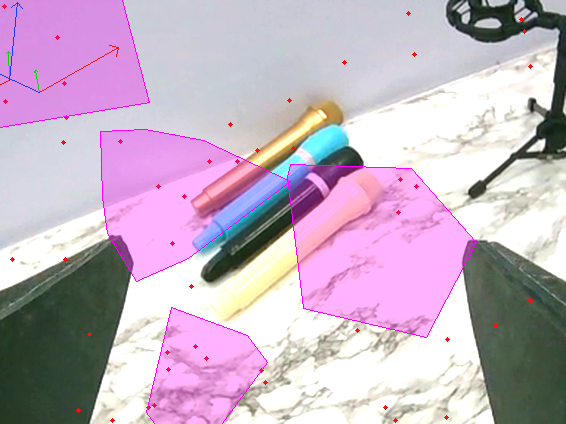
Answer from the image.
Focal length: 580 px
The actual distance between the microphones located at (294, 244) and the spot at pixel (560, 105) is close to 33 centimetres.
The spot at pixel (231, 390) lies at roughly 56 centimetres from the camera.
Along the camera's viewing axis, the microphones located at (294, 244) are 63 centimetres out.
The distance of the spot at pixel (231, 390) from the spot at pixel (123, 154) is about 33 centimetres.
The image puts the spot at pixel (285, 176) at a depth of 69 centimetres.
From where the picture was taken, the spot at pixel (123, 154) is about 73 centimetres away.
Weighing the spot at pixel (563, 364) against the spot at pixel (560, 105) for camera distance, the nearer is the spot at pixel (563, 364).
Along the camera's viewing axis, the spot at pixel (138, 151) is 73 centimetres out.
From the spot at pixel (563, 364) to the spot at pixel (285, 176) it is 61 centimetres.
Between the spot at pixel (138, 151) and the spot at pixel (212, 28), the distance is 18 centimetres.
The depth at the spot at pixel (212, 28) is 66 centimetres.
